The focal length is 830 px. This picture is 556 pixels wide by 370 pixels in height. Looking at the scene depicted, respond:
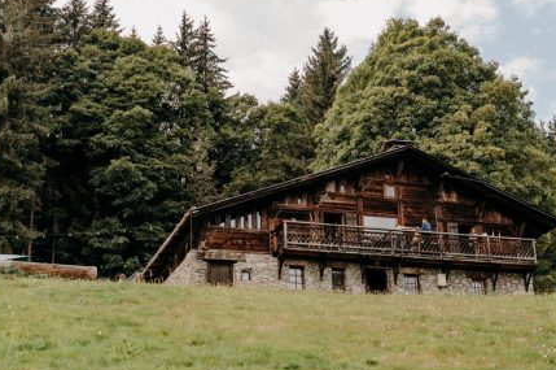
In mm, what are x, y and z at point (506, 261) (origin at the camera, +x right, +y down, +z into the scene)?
(10173, 3418, 36306)

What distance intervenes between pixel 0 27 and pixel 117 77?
29.9ft

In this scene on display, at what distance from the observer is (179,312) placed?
2056cm

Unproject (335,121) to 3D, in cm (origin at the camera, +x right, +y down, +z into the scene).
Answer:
(344, -382, 4956)

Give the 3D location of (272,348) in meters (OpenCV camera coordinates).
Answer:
(-0.09, 3.11, 15.92)

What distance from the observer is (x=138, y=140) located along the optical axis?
5441 cm

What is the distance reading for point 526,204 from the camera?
3731cm

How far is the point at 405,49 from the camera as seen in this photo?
4857cm

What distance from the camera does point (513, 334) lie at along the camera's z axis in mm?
18497

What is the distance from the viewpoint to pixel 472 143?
43258mm

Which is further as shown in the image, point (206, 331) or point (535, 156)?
point (535, 156)

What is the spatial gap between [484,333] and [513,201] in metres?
20.2

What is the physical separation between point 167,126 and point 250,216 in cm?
2454

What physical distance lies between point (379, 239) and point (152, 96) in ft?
84.8

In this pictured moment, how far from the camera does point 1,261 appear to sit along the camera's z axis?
105ft

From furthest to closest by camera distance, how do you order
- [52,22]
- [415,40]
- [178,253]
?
1. [52,22]
2. [415,40]
3. [178,253]

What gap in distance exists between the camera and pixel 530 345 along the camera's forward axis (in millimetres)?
17044

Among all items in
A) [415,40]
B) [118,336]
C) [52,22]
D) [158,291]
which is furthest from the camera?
[52,22]

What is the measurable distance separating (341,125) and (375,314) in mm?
27122

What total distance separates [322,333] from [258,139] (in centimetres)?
4504

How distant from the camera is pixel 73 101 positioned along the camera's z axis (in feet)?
185

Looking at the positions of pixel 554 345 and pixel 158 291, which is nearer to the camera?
pixel 554 345

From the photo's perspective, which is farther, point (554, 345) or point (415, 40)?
point (415, 40)
